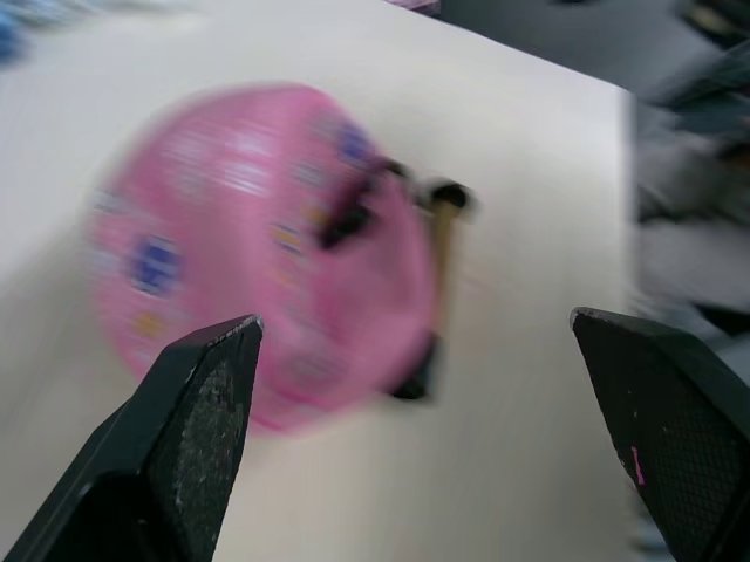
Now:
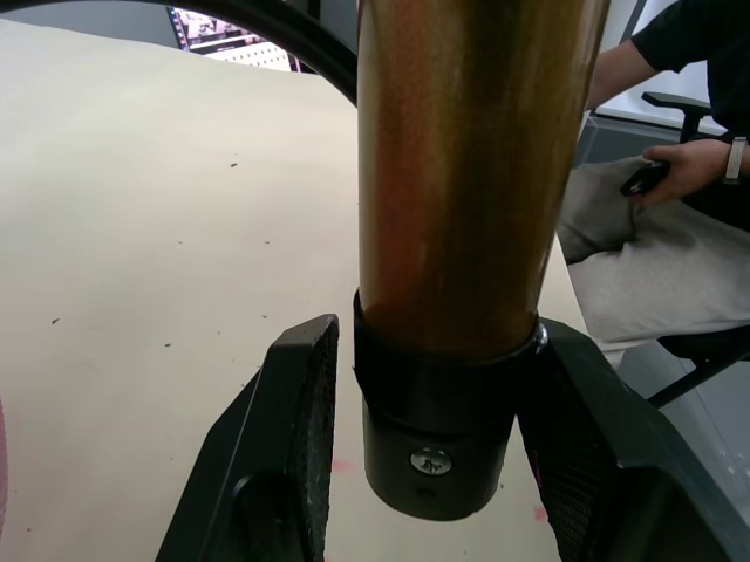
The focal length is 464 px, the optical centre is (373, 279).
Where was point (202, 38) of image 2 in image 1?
out of view
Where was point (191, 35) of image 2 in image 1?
out of view
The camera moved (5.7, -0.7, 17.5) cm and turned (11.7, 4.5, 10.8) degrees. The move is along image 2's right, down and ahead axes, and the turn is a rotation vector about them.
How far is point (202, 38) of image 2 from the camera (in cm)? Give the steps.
Same point in image 1: out of view, so can't triangulate
Estimated depth: about 88.9 cm
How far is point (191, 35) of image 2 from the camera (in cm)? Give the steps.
Same point in image 1: out of view, so can't triangulate
Estimated depth: about 87.4 cm
